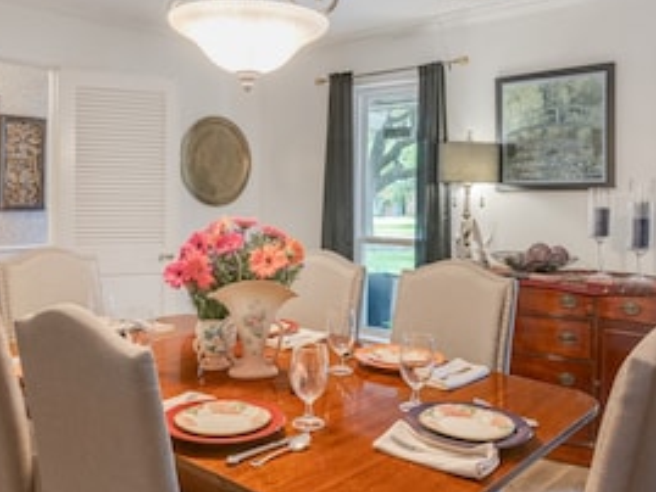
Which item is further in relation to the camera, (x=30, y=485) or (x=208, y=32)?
(x=208, y=32)

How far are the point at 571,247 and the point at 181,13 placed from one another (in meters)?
2.66

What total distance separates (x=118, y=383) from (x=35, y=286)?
5.55 ft

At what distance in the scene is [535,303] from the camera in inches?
135

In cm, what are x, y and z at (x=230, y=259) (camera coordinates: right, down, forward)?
(-28, 3, 192)

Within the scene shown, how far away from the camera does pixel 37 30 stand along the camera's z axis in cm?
397

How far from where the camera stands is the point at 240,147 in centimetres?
511

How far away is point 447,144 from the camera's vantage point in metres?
3.87

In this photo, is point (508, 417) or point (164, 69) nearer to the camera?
point (508, 417)

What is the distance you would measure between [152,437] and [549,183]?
10.5 ft

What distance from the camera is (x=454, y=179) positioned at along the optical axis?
3811 mm

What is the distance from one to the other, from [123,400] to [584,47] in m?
3.40

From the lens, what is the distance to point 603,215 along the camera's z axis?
3.53 m

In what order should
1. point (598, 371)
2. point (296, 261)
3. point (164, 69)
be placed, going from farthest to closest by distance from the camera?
point (164, 69)
point (598, 371)
point (296, 261)

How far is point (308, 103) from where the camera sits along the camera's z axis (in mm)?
5024

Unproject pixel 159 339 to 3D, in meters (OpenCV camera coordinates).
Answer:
(-0.60, 0.33, 2.43)

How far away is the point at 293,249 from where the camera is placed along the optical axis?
195cm

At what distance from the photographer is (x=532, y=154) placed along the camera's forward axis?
12.8 ft

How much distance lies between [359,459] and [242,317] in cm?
64

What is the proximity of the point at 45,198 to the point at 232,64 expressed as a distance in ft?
14.2

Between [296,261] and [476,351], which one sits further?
[476,351]

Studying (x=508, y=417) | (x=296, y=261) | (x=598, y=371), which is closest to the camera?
(x=508, y=417)

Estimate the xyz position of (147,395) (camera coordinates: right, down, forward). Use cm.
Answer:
(-29, 24, 109)
